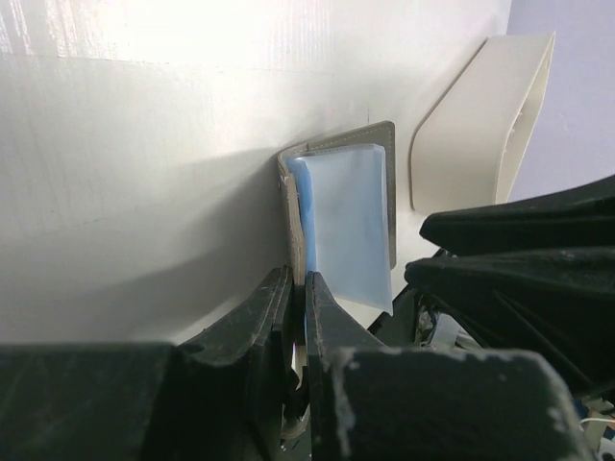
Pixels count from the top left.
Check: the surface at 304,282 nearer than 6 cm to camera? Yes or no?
No
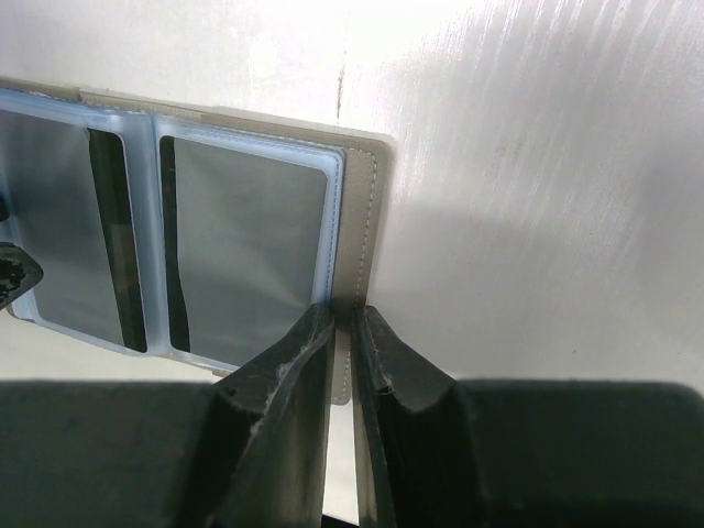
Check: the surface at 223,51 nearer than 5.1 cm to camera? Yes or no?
No
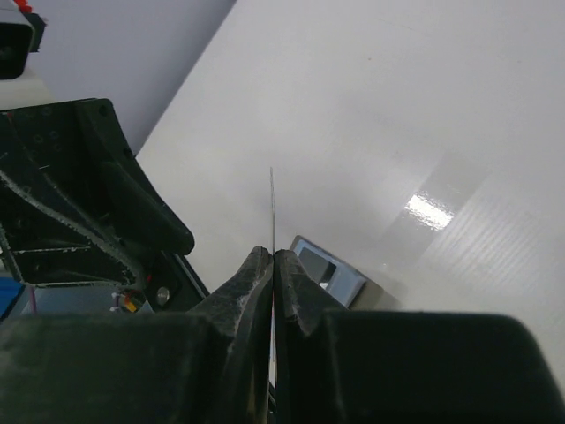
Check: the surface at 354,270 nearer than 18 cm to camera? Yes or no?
No
